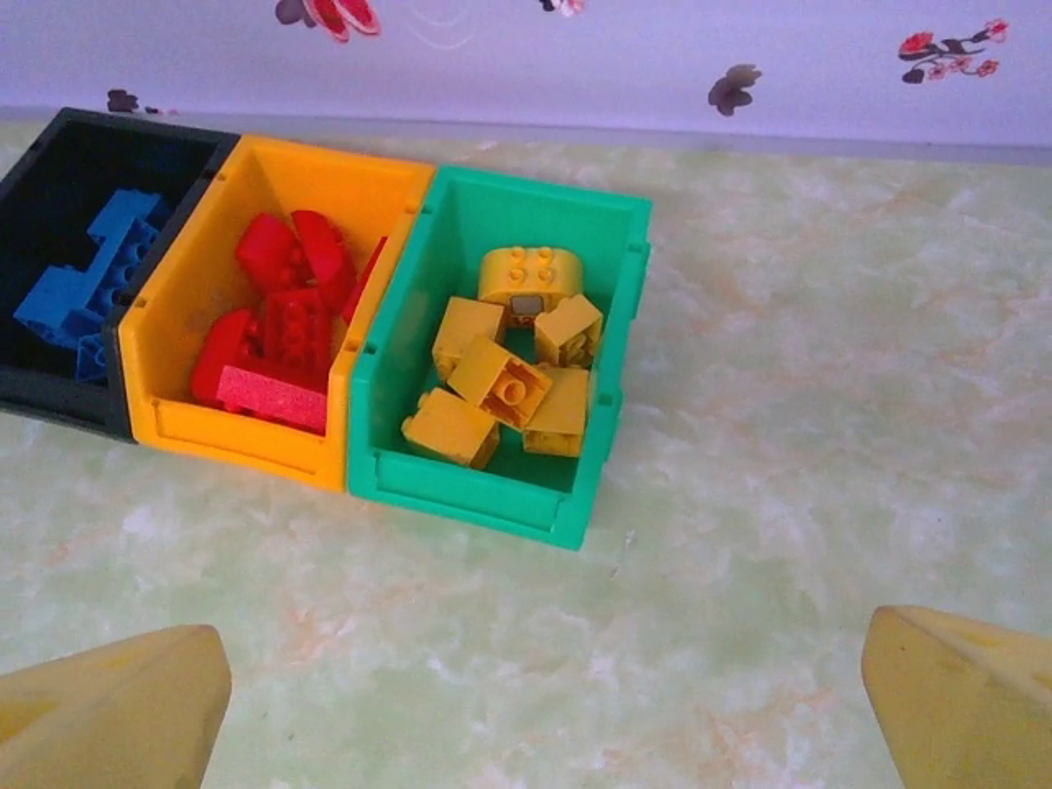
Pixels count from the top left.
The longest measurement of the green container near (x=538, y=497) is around 7.2 inches.
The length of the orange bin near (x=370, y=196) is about 7.2 inches.
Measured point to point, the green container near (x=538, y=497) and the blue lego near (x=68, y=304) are 11.9 inches apart.
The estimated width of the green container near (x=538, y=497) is 4.7 inches.
